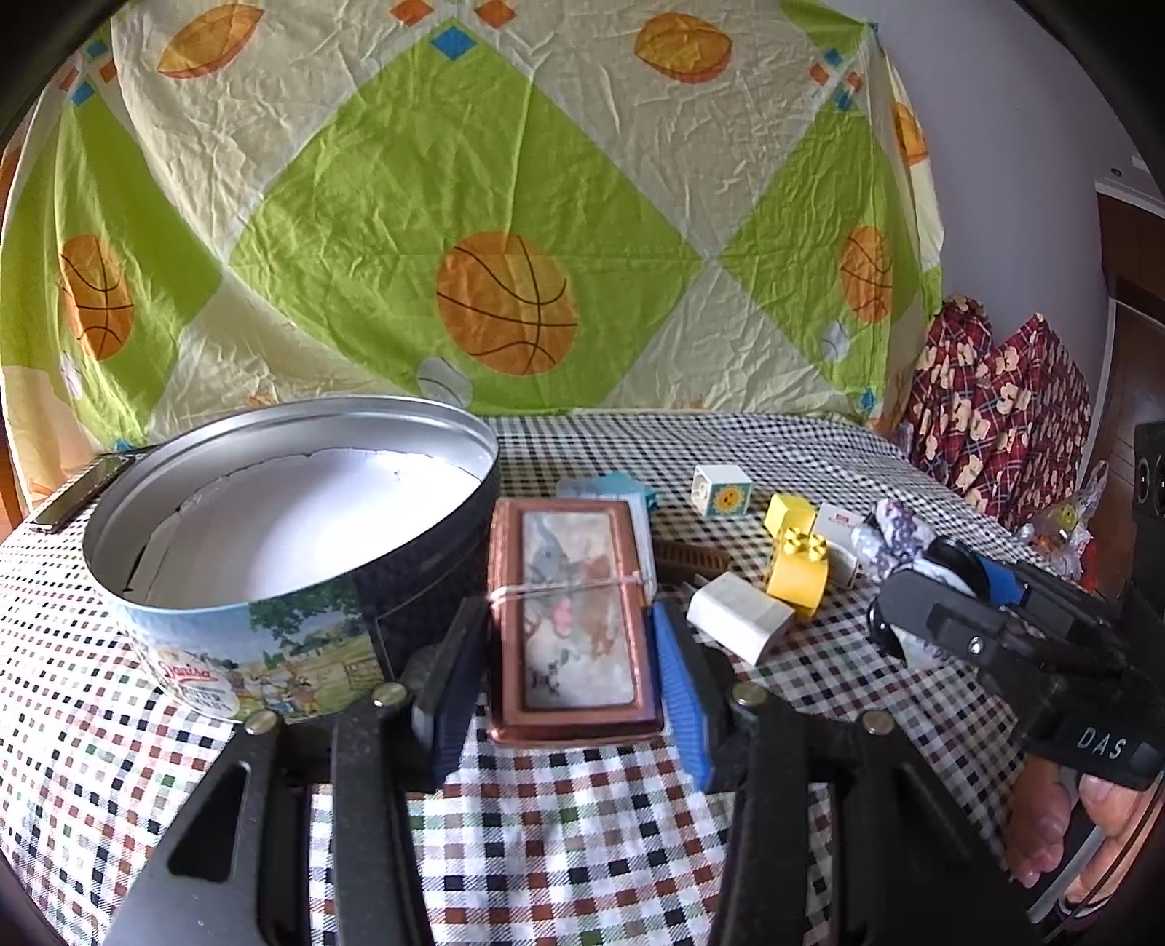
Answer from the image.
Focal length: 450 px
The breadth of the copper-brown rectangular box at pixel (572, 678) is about 39mm.
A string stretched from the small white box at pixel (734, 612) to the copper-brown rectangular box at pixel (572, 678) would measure 134mm.
